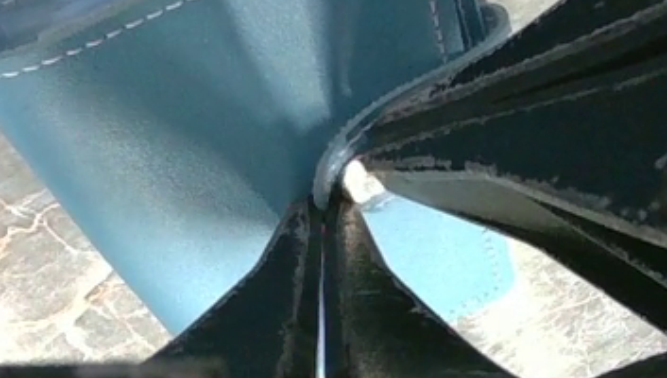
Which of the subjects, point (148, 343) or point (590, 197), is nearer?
point (590, 197)

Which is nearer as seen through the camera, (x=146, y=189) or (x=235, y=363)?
(x=235, y=363)

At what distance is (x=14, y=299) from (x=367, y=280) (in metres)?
0.09

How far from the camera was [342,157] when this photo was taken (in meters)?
0.14

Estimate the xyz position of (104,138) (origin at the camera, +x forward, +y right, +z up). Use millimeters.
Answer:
(124, -35, 8)

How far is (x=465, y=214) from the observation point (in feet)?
0.40

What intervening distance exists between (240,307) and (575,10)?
0.05 meters

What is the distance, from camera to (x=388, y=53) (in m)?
0.13

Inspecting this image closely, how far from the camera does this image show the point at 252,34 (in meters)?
0.12

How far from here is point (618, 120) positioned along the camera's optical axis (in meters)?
0.07

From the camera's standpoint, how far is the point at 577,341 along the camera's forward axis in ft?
0.78

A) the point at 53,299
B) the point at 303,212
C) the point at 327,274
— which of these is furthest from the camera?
the point at 53,299

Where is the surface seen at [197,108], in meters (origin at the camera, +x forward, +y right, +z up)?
(0.125, -0.021, 0.012)

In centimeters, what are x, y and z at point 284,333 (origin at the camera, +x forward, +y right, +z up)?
(9.0, -0.5, -1.5)

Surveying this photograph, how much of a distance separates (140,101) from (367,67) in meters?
0.04

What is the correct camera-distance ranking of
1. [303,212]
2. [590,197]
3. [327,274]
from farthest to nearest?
[303,212]
[327,274]
[590,197]

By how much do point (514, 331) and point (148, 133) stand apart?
0.14m

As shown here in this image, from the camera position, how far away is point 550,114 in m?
0.09

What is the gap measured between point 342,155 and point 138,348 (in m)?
0.08

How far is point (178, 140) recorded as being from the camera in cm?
12.8

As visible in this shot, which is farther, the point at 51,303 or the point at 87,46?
the point at 51,303

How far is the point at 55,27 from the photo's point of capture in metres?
0.11

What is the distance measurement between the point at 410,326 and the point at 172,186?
56 millimetres
